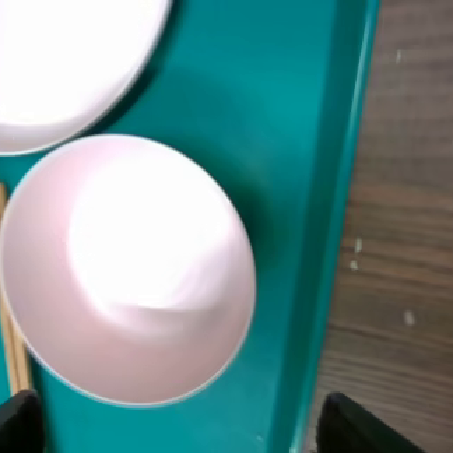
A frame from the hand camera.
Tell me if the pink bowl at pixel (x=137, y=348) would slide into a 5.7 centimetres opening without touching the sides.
No.

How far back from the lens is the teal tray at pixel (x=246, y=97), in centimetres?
21.0 centimetres.

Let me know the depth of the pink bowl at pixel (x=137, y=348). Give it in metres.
0.236 metres.

